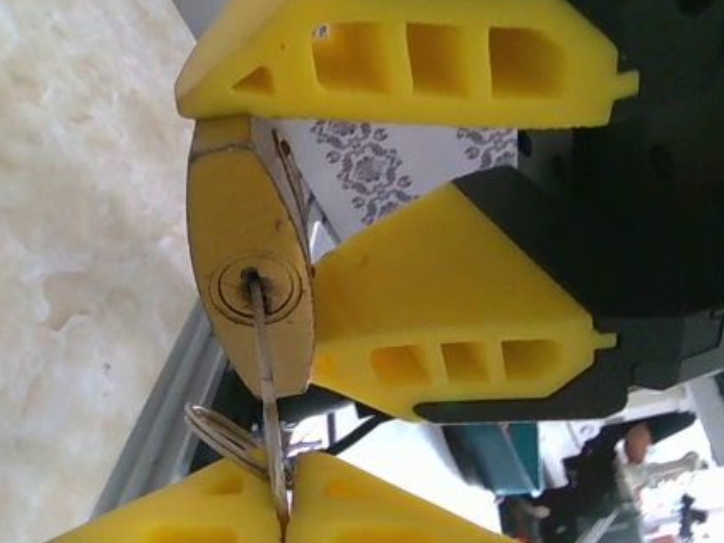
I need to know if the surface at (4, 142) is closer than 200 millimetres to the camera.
Nope.
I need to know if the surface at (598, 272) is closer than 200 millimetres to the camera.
Yep.
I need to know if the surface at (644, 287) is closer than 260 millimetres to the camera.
Yep.
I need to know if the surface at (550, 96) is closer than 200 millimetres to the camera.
Yep.
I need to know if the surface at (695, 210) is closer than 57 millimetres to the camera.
Nope.
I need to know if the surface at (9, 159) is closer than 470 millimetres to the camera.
Yep.
